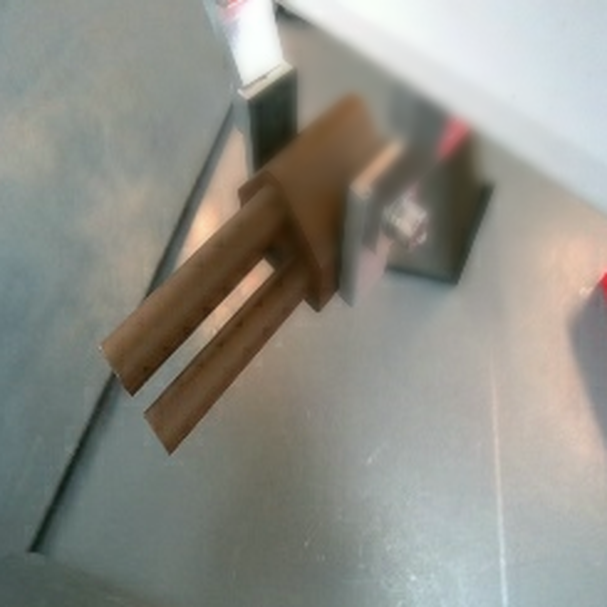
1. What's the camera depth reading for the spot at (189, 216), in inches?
roughly 13.1 inches
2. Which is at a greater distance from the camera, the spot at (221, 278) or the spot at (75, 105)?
the spot at (75, 105)
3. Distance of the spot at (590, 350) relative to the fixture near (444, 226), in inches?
roughly 4.8 inches
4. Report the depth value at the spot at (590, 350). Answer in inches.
roughly 10.8 inches
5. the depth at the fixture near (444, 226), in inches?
roughly 12.5 inches
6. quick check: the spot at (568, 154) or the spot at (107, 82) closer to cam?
the spot at (568, 154)
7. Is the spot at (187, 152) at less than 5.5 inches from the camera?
no
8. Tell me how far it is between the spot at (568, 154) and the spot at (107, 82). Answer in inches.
roughly 12.9 inches
